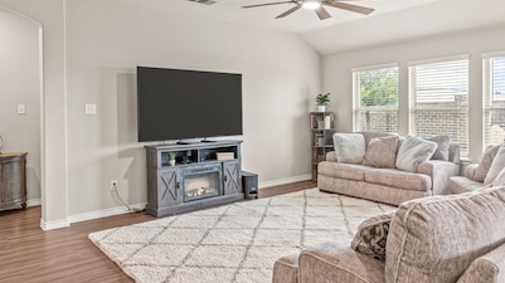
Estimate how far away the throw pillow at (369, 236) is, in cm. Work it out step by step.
Edges: (388, 212), (379, 260)
True size ~ 22.6 cm
Size in pixels = sqrt((388 - 379)**2 + (260 - 212)**2) = 49 px
Focal length ~ 400 px
Distance from the camera = focal length * true size / size in pixels = 400 * 22.6 / 49 = 184.5 cm
